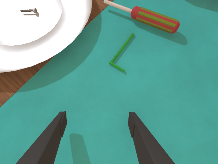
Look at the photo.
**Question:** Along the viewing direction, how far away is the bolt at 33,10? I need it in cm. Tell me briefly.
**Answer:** It's about 19 centimetres away.

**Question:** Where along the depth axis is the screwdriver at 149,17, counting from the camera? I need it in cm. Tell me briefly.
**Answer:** Looks like 18 centimetres.

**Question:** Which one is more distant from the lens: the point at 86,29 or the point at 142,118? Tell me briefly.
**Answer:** I think the point at 86,29.

